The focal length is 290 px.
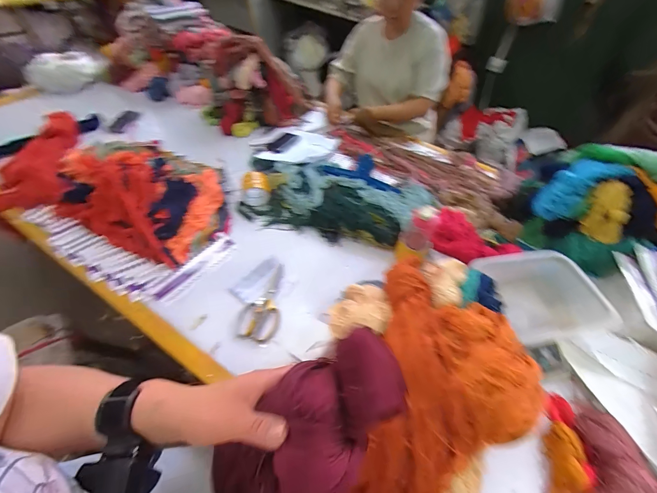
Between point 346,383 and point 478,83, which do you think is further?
point 478,83

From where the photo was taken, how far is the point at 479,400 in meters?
0.39

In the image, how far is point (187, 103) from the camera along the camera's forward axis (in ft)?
4.52

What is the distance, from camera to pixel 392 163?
1.07 metres

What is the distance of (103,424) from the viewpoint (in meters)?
0.25

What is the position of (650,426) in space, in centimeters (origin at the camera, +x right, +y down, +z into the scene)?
(66.0, 36.9, 59.3)

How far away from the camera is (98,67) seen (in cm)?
139.6

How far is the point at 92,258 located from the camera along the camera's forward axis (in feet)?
2.57

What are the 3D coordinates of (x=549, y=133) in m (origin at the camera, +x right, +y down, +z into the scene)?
(1.709, -0.872, 2.240)

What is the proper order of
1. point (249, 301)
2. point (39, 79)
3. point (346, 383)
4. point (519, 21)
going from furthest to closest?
point (519, 21) → point (39, 79) → point (249, 301) → point (346, 383)

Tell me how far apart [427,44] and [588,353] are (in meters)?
1.21

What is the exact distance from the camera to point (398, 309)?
1.517 feet

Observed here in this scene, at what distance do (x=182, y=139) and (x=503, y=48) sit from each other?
232.2cm

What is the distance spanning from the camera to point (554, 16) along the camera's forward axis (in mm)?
1894

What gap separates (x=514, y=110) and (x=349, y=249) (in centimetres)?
226.1

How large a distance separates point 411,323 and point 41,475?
1.341ft

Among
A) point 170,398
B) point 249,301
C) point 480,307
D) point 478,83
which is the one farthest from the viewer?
point 478,83

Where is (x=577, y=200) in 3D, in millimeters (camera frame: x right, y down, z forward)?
(696, -128, 808)

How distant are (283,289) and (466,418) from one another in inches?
19.55

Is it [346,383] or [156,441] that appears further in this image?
[156,441]

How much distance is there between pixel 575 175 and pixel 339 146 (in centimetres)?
77.2

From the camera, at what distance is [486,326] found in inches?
18.23

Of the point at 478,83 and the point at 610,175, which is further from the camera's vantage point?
the point at 478,83
